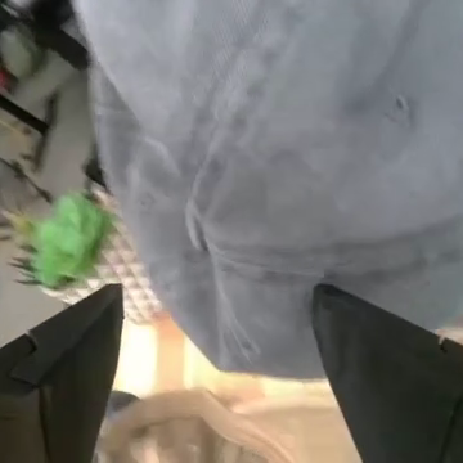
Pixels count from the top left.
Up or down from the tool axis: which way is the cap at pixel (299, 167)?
up

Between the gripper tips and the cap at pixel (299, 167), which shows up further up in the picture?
the cap at pixel (299, 167)

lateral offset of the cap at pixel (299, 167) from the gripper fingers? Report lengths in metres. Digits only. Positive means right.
+0.021

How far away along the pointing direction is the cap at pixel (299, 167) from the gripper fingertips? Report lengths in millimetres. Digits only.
6

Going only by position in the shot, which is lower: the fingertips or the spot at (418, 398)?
the spot at (418, 398)

